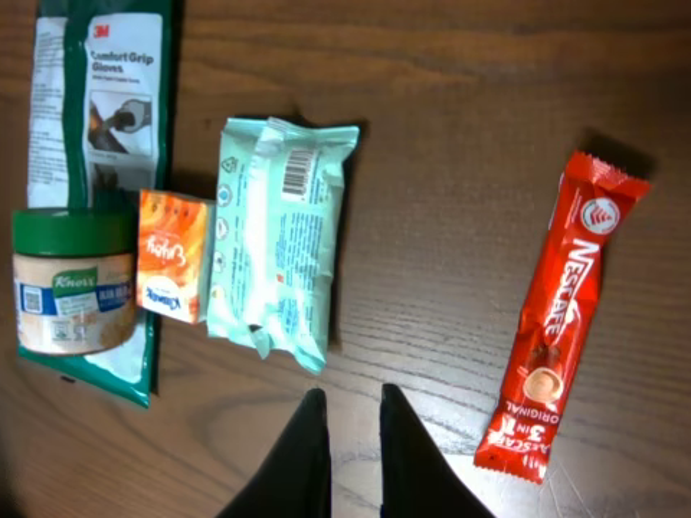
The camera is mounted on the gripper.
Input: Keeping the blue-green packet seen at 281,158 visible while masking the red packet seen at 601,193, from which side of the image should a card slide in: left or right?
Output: Right.
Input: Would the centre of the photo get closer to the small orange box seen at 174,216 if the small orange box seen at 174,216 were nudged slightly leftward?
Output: No.
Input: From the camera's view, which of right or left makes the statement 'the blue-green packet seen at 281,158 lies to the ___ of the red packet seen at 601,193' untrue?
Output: Right.
